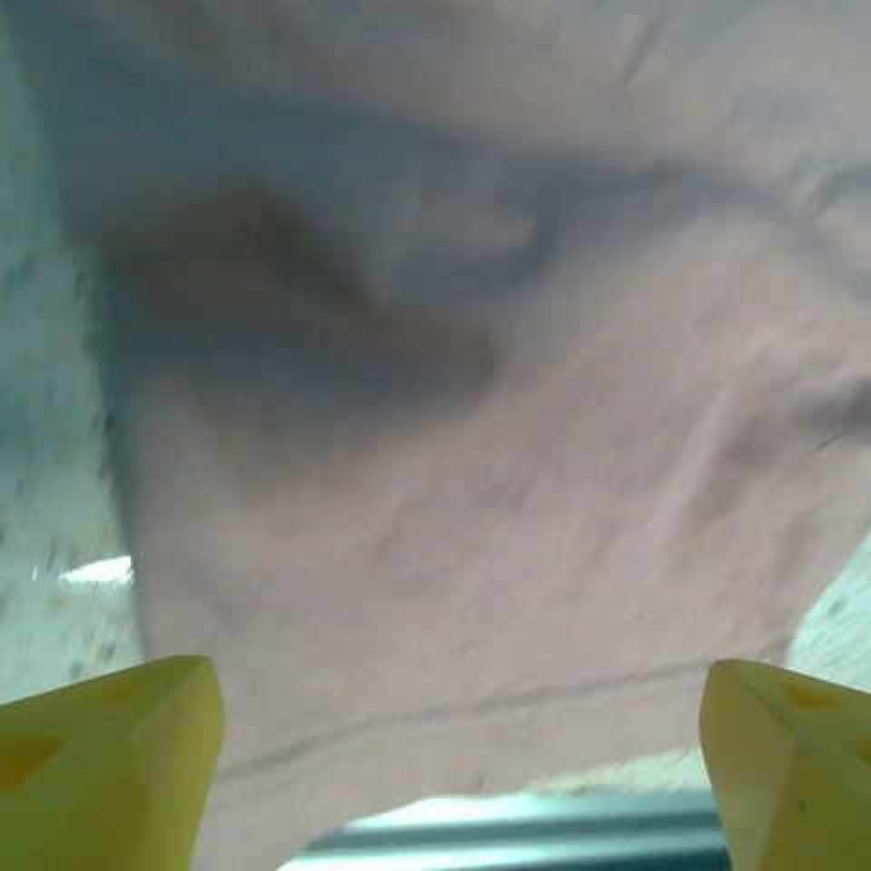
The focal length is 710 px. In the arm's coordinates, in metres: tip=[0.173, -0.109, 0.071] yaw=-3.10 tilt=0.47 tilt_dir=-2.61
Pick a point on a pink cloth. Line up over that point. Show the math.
Pink cloth: at (487, 508)
Where the gripper would land: (341, 532)
Offset right in the picture ≈ 0.033 m
Offset up in the picture ≈ 0.002 m
Picture right, in the arm's axes = (cos(yaw), sin(yaw)) = (cos(-3.10), sin(-3.10)) = (-0.999, -0.042)
Picture up, in the arm's axes = (-sin(yaw), cos(yaw)) = (0.042, -0.999)
Move = offset right × picture right + offset up × picture up = 0.033 × (-0.999, -0.042) + 0.002 × (0.042, -0.999) = (-0.033, -0.003) m
New position = tip + move = (0.173, -0.109) + (-0.033, -0.003) = (0.140, -0.112) m
Distance to move = √((-0.033)² + (-0.003)²) = 0.033 m
Lined up before the move (within 0.02 m)? 0.033 ≥ 0.02, so no
